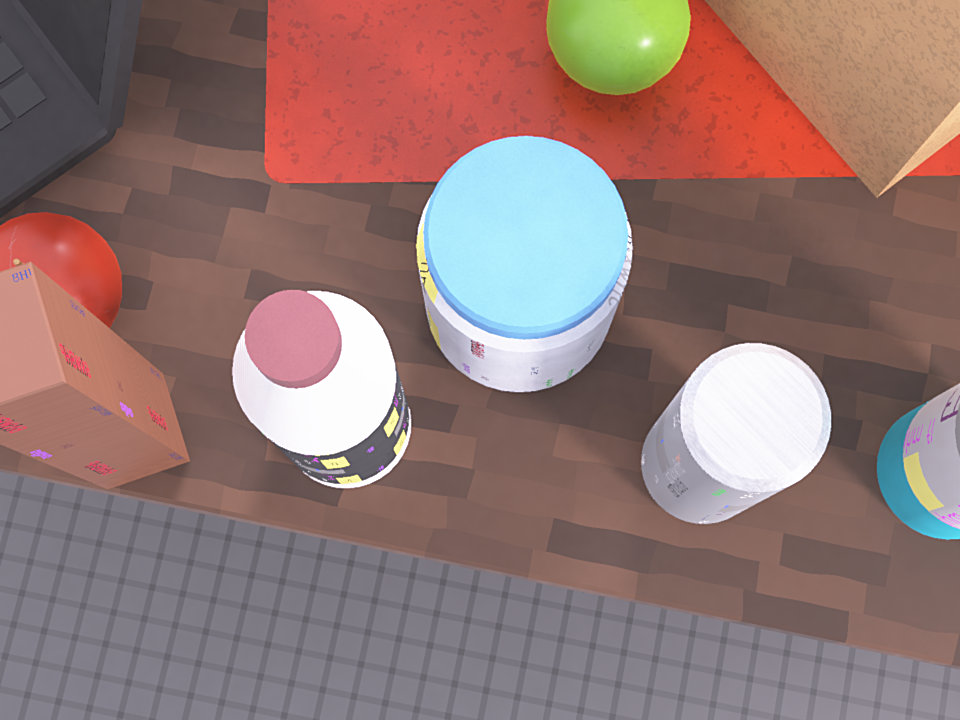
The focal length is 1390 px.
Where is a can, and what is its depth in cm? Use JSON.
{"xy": [736, 434], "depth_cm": 48.4}
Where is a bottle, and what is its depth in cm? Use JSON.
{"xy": [323, 386], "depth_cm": 46.5}
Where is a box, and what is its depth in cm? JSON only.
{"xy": [79, 388], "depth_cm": 45.1}
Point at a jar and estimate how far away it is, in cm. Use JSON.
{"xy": [523, 262], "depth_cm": 52.1}
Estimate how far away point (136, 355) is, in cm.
57.4
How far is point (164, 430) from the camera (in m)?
0.579
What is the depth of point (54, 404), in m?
0.454
